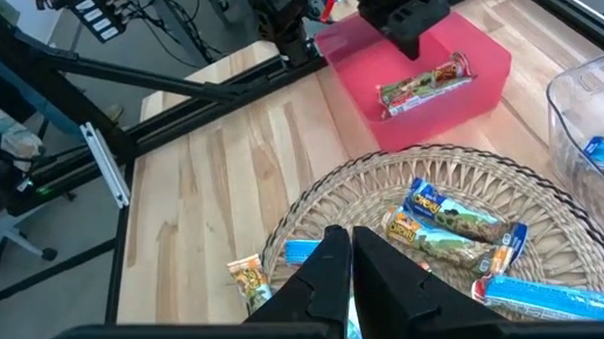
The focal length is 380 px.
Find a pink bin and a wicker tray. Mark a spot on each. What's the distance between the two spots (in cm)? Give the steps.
Pink bin: pixel (367, 62), depth ~ 62.9 cm
Wicker tray: pixel (568, 259), depth ~ 35.3 cm
Gap in the image plane ~ 31.2 cm
Depth gap = 62.9 - 35.3 = 27.6 cm
Distance = sqrt(gap in the image plane**2 + depth gap**2) = sqrt(31.2**2 + 27.6**2) = 41.7 cm
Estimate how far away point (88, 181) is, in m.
0.736
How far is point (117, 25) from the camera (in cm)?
158.0
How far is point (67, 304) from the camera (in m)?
1.717
